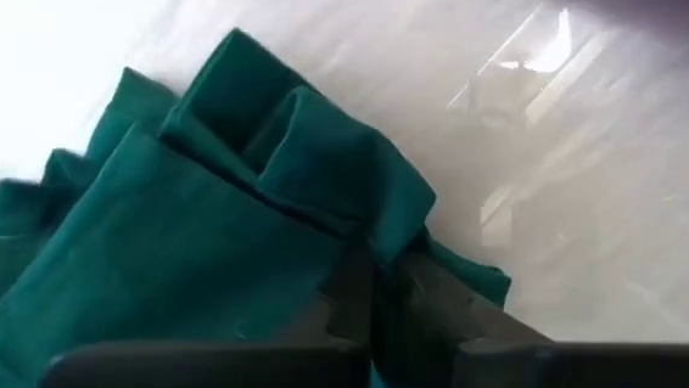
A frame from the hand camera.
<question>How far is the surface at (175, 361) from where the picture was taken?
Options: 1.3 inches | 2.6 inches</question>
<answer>1.3 inches</answer>
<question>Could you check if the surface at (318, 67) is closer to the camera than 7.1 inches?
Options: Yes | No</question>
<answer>Yes</answer>
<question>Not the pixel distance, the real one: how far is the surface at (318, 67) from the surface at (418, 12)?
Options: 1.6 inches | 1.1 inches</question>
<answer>1.1 inches</answer>
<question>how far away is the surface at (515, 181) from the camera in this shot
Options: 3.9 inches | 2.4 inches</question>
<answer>3.9 inches</answer>
